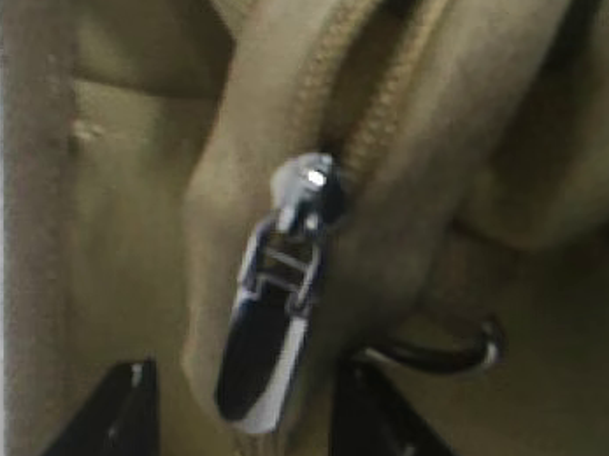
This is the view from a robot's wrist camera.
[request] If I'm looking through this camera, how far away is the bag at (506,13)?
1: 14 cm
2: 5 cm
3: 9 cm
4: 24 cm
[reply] 3
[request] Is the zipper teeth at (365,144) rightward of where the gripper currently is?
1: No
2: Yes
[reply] 2
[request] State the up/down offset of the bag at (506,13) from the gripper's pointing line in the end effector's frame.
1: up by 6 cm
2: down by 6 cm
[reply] 1
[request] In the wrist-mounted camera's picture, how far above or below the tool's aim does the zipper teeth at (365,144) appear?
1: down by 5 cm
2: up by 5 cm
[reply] 2
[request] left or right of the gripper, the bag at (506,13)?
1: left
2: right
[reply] 2
